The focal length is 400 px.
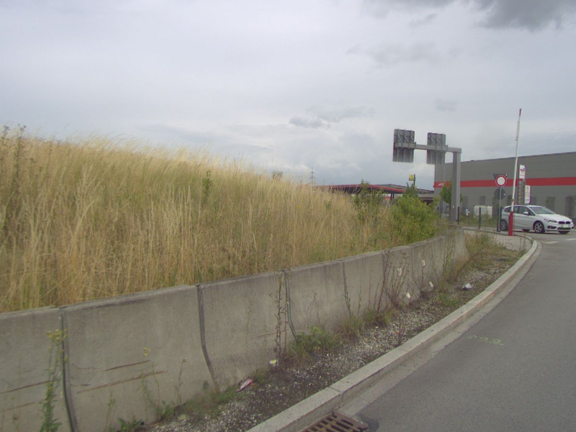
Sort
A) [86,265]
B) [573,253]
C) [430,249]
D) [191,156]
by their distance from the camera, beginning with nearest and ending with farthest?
[86,265] → [430,249] → [191,156] → [573,253]

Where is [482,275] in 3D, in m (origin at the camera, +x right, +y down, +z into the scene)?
(3.78, 1.10, 7.91)

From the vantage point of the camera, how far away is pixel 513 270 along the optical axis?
27.6 ft

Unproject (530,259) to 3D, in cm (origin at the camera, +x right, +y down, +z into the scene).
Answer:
(608, 106, 1021)

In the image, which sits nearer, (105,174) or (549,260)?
(105,174)

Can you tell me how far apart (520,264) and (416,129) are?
32.2 m

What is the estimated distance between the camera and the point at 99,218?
4.90m

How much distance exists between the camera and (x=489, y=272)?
26.9ft

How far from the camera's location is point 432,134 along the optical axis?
39.8 meters

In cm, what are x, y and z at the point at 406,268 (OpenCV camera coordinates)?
(178, 75, 609)

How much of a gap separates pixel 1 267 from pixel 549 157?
63.2 meters

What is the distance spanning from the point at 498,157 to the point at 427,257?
62.3 metres

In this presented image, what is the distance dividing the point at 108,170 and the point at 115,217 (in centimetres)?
318

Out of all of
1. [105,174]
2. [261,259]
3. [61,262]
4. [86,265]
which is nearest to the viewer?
[61,262]

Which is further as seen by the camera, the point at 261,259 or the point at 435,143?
the point at 435,143

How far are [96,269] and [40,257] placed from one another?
999 mm

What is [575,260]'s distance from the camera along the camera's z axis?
33.1 ft

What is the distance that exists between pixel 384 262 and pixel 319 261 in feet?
4.91

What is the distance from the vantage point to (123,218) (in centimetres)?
565

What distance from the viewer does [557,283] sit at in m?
7.35

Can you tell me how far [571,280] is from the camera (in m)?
7.59

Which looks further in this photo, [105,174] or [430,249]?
[105,174]

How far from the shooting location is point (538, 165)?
55393 mm
